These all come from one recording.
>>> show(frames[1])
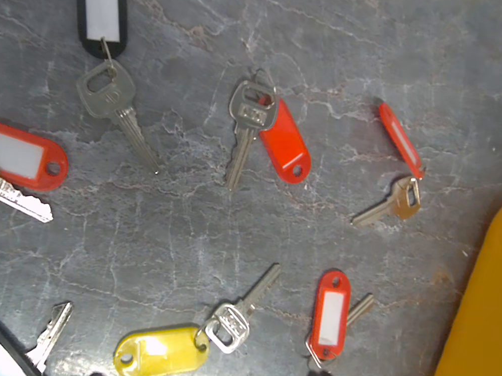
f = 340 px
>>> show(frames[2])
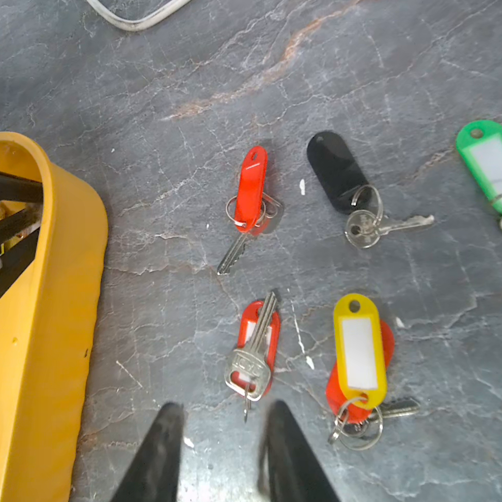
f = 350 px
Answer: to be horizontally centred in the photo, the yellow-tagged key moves left.
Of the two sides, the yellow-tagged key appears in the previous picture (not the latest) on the left.
